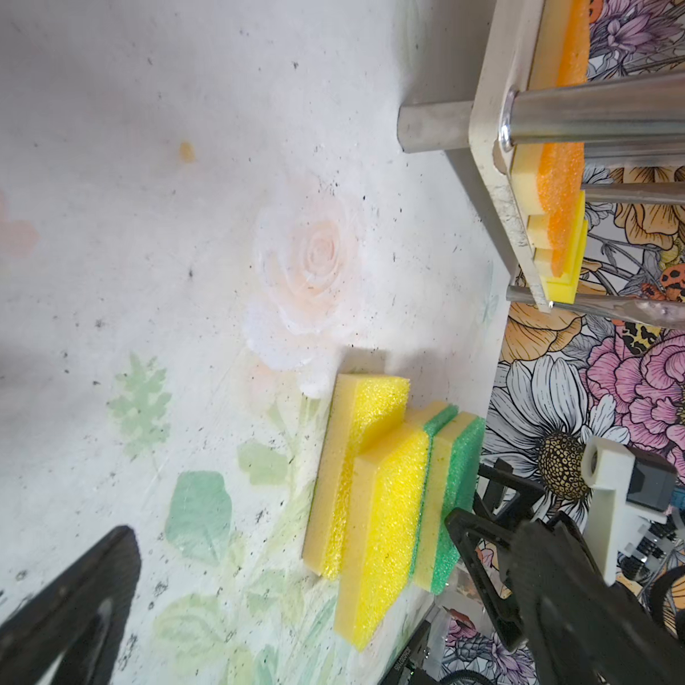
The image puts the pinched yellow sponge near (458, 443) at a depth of 11 inches.
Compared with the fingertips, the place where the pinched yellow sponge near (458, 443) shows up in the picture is higher.
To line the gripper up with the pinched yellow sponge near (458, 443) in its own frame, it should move 4 inches to the right and 4 inches down.
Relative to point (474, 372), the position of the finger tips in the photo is lower.
